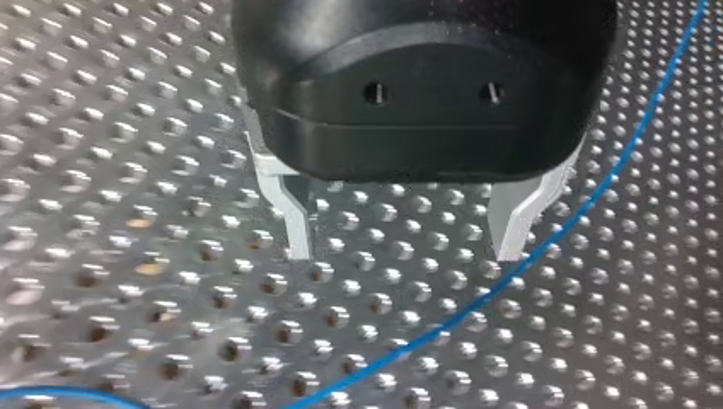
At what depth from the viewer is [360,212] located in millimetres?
232

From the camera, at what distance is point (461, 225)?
24.8 cm

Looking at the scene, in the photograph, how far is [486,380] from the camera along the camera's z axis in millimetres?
214

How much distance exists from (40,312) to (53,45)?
0.119 metres

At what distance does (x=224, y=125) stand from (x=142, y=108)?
34 millimetres

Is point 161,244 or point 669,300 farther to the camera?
point 669,300

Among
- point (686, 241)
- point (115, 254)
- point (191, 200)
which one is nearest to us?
point (115, 254)

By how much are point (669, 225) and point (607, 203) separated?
0.042 m

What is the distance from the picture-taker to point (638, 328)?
10.07 inches

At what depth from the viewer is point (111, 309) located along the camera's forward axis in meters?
0.178

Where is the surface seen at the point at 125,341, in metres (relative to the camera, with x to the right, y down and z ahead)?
(-0.081, 0.041, 0.175)

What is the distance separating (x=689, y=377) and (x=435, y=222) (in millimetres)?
146

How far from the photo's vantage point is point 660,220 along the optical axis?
299 mm

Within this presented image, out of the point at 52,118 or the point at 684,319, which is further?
the point at 684,319

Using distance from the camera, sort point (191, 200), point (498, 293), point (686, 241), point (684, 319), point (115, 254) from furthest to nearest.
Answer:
1. point (686, 241)
2. point (684, 319)
3. point (498, 293)
4. point (191, 200)
5. point (115, 254)

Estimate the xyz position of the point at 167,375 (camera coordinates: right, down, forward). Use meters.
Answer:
(-0.067, 0.052, 0.174)

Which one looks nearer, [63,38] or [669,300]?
[63,38]

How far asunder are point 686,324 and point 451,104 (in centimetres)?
25.5

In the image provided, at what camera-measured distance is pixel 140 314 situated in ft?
0.593

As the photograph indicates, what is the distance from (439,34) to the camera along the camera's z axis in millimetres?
69

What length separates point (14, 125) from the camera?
0.198 meters

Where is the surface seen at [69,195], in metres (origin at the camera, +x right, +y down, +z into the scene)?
(-0.110, -0.009, 0.192)
